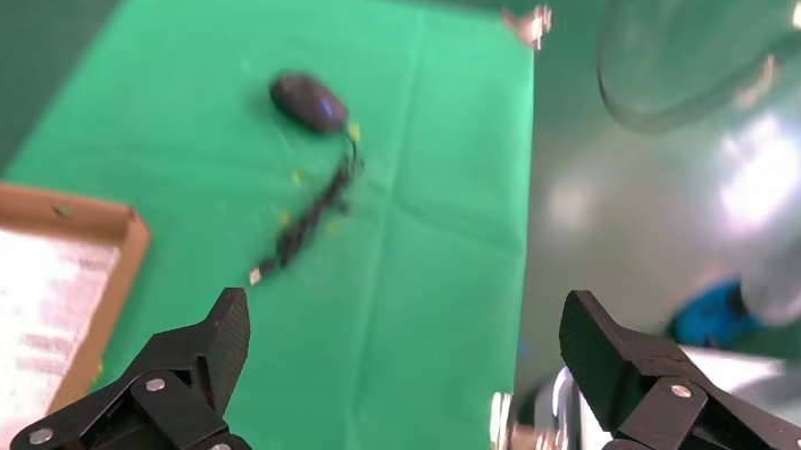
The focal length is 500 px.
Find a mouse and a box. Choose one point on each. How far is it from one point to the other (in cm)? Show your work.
Mouse: pixel (309, 101), depth ≈ 58.1 cm
Box: pixel (128, 240), depth ≈ 47.2 cm
Gap across the image ≈ 23.3 cm
Depth gap = 58.1 − 47.2 = 10.9 cm
Straight-line distance = √(gap across the image² + depth gap²) = √(23.3² + 10.9²) = 25.7 cm
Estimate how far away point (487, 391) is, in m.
0.47
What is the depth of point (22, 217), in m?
0.50
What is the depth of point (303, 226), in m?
0.53
